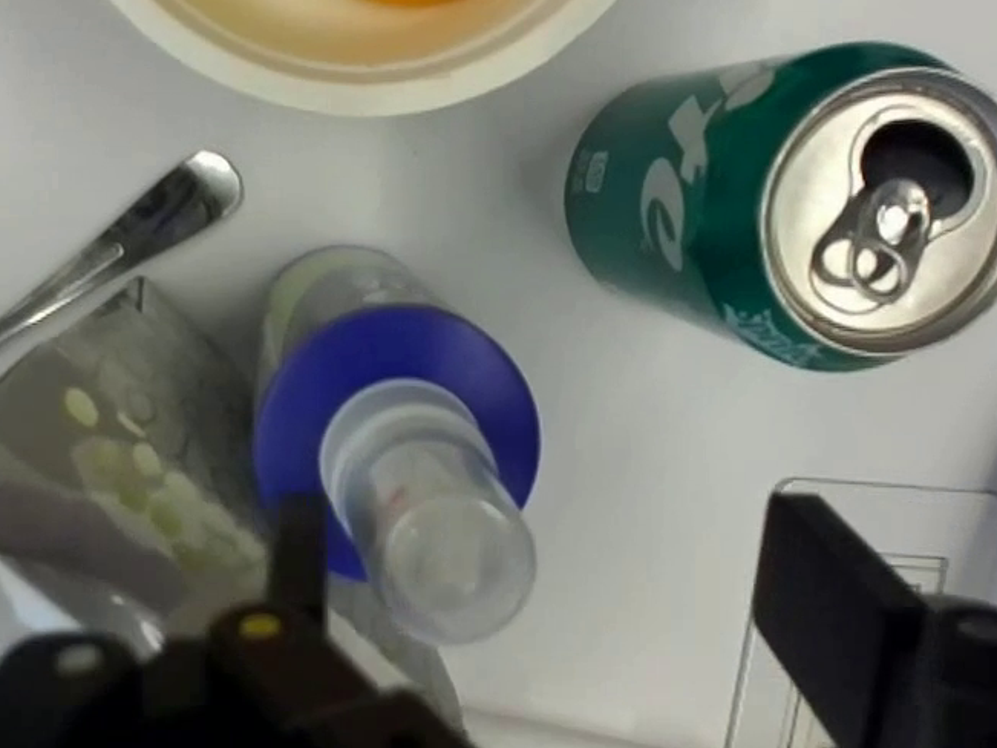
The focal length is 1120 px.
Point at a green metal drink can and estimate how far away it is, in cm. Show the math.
Pixel: (800, 190)
Edge pixels: (774, 61), (832, 369)
Span in pixels = √((832 − 774)² + (369 − 61)²) = 313 px
Actual span ≈ 6.3 cm
Depth = focal length × actual span / span in pixels = 1120 × 6.3 / 313 = 22.5 cm
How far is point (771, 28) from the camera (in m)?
0.323
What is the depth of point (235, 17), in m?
0.278
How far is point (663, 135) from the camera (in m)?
0.258
